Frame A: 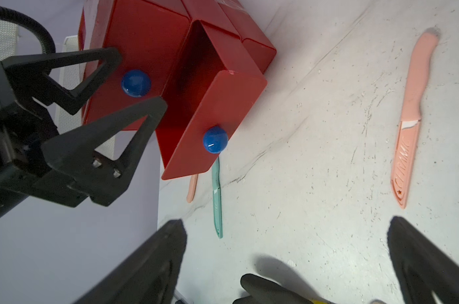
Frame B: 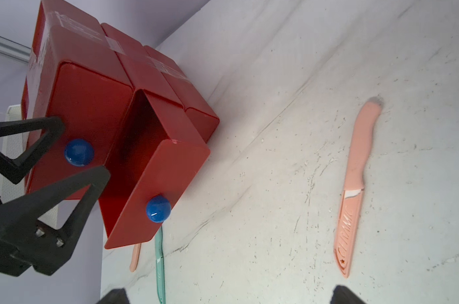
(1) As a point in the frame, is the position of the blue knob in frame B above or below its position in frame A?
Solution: below
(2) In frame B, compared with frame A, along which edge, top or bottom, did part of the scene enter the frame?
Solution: top
